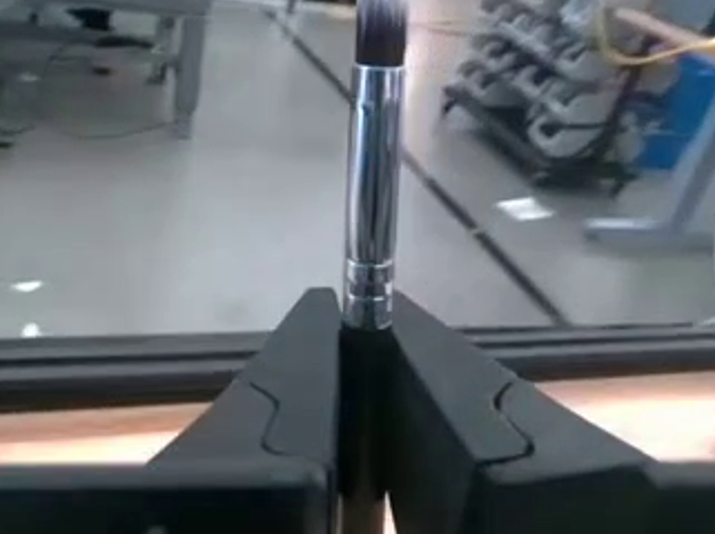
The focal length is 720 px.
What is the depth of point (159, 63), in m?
3.112
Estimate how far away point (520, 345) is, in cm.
40.7
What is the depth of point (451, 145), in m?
3.355
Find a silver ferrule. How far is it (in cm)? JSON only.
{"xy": [377, 105], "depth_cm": 8.9}
